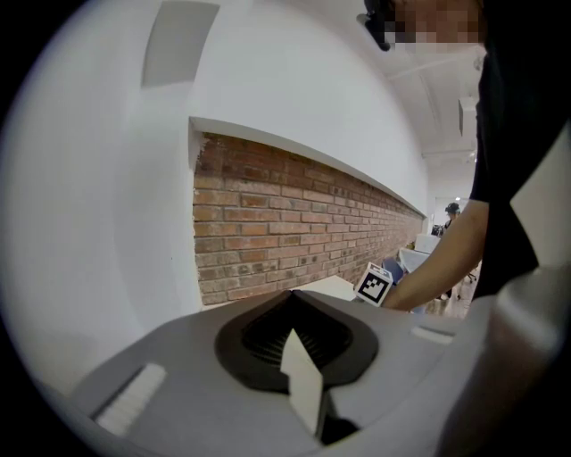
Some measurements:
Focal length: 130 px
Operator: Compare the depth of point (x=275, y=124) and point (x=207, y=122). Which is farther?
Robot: Point (x=275, y=124)
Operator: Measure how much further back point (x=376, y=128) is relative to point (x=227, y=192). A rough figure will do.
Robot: 246 mm
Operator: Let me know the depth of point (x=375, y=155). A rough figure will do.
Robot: 737 mm
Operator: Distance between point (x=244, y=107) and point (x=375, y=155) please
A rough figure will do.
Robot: 836 mm
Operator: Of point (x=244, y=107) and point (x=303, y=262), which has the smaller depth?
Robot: Point (x=244, y=107)
